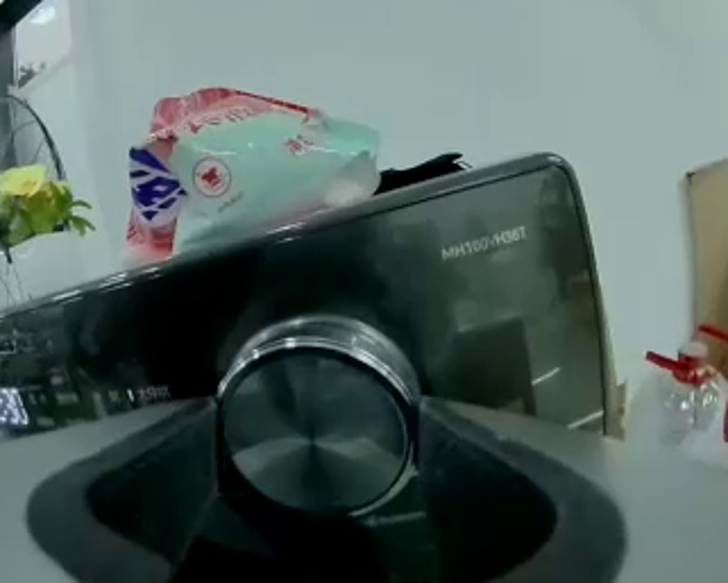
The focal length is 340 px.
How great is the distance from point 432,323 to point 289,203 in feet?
0.448

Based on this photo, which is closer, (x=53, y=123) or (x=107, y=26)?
(x=107, y=26)

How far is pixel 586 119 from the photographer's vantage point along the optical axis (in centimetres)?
75.7

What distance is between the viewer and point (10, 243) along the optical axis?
27.8 centimetres

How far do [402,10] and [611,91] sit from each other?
597mm

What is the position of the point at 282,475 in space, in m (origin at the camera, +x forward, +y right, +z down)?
(0.113, -0.027, 0.065)

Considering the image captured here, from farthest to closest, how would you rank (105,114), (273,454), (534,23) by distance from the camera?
(105,114) > (534,23) > (273,454)

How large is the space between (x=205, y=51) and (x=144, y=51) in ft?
0.751

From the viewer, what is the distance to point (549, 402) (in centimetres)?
11.7

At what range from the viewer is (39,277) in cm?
28.1

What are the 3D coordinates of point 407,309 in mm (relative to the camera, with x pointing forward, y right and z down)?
(110, 14, 6)

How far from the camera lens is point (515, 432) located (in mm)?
73

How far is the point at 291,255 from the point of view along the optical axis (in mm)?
107

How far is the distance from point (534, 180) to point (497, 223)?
19 millimetres

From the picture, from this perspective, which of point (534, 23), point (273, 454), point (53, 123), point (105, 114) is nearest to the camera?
point (273, 454)

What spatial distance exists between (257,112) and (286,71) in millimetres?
733

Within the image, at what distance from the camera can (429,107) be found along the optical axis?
777 millimetres

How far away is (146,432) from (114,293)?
0.073 m

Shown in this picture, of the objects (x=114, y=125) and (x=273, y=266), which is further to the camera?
(x=114, y=125)

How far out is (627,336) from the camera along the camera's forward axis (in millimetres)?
898

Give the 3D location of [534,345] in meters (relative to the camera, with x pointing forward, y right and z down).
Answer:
(0.113, 0.057, 0.019)

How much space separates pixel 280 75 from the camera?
2.536 ft

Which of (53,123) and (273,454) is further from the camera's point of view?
(53,123)
